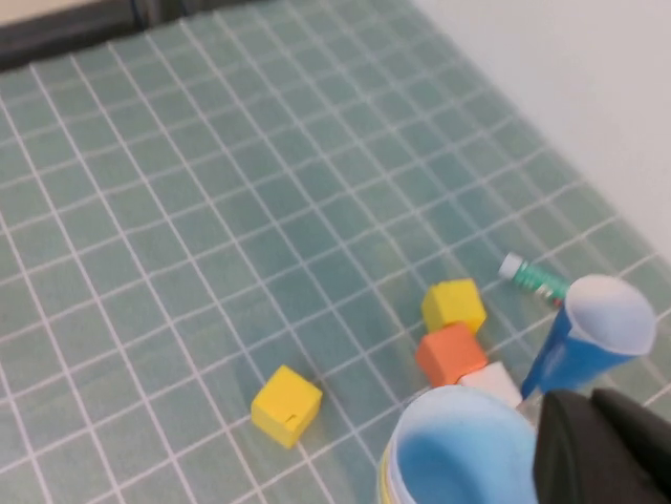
1. To put the blue cup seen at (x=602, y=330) at the image centre by sliding the object itself, should it move right or left?
left
2. Suppose the image is mirrored so that its left and right trade places. Is the blue cup then on the right or left side?
left
3. Which way, leftward or rightward in the camera's view, must the yellow block seen at (x=285, y=406) be slid to knock into the orange block seen at (x=448, y=354)?
rightward
4. If a laser dot intended for the yellow block seen at (x=285, y=406) fell on the orange block seen at (x=448, y=354), would the dot be off to the left or right of where it should be?
right
